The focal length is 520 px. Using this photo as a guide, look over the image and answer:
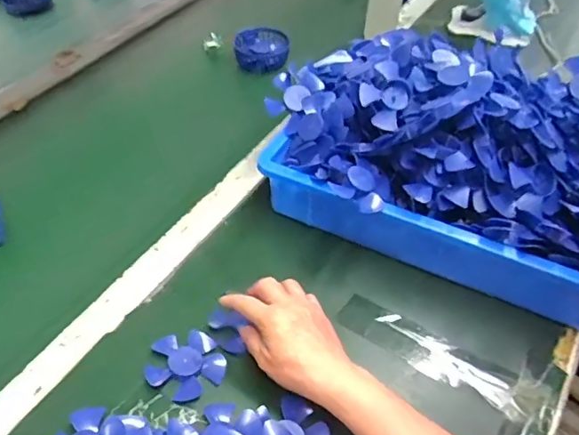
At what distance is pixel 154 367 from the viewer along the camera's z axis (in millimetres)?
464

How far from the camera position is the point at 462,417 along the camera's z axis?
464 mm

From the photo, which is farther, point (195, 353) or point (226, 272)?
point (226, 272)

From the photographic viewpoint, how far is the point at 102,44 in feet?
2.84

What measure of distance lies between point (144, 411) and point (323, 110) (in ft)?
1.18

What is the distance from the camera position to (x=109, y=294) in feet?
1.73

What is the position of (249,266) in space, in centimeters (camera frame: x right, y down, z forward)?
(-4.3, 5.5, 56.1)

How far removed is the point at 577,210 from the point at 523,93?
0.15 metres

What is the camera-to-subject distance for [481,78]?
54.4cm

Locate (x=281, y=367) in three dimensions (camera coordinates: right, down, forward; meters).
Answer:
(-0.007, 0.129, 0.431)

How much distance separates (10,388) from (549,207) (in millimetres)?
522

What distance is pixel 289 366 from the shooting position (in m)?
0.43

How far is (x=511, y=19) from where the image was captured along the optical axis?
2.917 feet

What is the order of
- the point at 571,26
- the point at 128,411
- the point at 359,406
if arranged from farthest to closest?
the point at 571,26 > the point at 128,411 > the point at 359,406

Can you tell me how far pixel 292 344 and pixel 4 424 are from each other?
263 millimetres

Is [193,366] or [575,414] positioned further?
[575,414]

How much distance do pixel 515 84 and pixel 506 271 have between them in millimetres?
199

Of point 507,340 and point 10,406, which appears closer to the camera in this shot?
point 10,406

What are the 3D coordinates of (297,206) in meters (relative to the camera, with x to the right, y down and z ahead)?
(0.008, -0.009, 0.600)

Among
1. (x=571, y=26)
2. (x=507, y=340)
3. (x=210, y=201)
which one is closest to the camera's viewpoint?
(x=507, y=340)

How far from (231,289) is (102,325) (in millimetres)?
133

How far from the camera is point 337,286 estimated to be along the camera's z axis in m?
0.55

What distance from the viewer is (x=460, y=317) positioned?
0.53m
